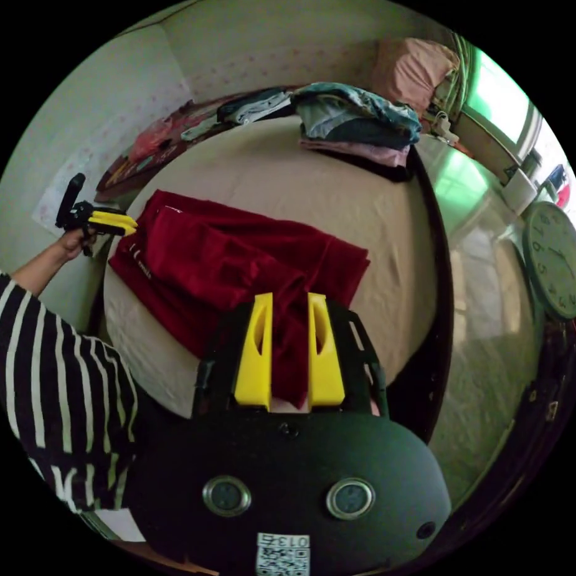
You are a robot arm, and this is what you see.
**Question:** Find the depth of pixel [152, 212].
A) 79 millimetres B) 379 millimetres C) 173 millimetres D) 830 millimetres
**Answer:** B

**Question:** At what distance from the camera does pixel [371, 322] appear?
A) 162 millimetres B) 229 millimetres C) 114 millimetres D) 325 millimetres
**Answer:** B

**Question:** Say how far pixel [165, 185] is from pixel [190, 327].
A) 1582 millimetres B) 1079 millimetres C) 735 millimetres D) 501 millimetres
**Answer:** D

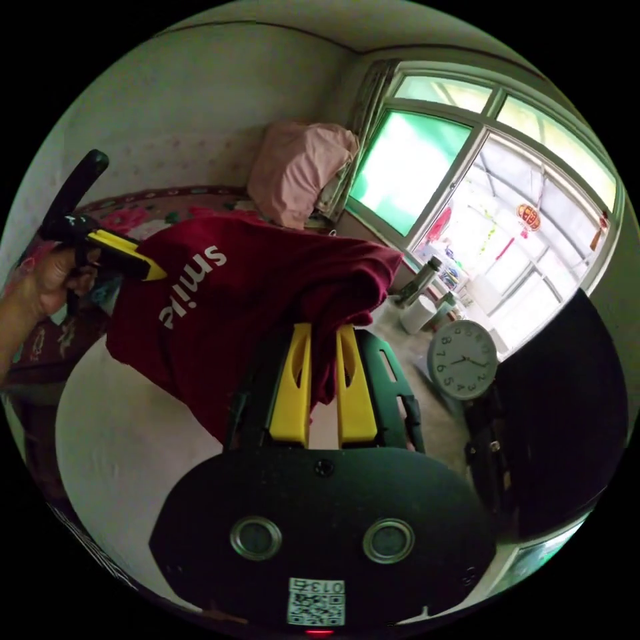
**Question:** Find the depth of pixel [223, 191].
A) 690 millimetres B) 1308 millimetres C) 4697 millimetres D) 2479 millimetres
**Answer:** B

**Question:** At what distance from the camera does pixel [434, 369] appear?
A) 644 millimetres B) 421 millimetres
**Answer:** A

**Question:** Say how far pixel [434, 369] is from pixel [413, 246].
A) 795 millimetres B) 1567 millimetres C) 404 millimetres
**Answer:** A

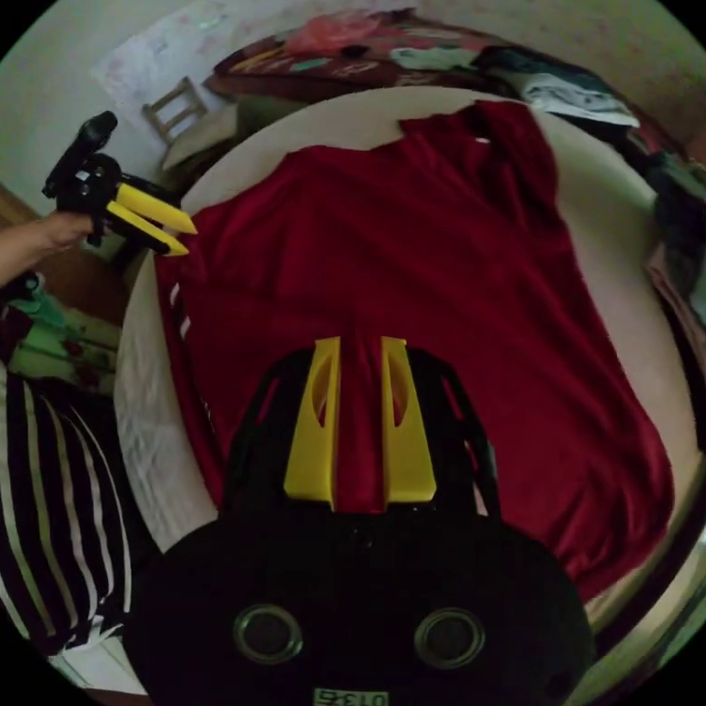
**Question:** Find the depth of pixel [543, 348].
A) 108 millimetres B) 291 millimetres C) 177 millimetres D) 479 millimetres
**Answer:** C

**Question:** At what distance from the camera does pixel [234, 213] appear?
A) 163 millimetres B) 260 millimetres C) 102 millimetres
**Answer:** B

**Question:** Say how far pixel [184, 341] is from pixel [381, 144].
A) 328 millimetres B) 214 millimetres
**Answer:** A

